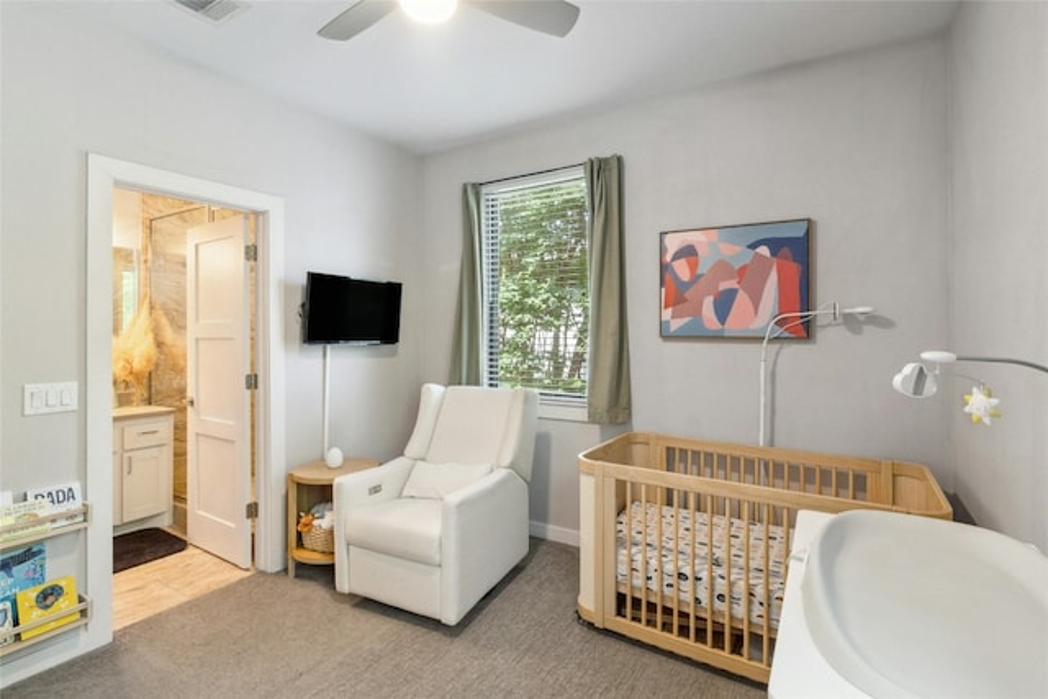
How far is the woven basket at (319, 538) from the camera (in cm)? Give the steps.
Edges: (300, 539), (334, 539)
Actual size ≈ 18.0 cm
Apparent size = 334 - 300 = 34 px
Focal length ≈ 500 px
Depth = focal length * actual size / apparent size = 500 * 18.0 / 34 = 264.7 cm
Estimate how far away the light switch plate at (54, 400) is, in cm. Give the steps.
Edges: (23, 400), (78, 396)
Actual size ≈ 22.4 cm
Apparent size = sqrt((78 - 23)^2 + (400 - 396)^2) = 55 px
Depth = focal length * actual size / apparent size = 500 * 22.4 / 55 = 203.6 cm
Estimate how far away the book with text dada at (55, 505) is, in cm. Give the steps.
Edges: (25, 501), (83, 501)
Actual size ≈ 23.3 cm
Apparent size = 83 - 25 = 58 px
Depth = focal length * actual size / apparent size = 500 * 23.3 / 58 = 200.9 cm
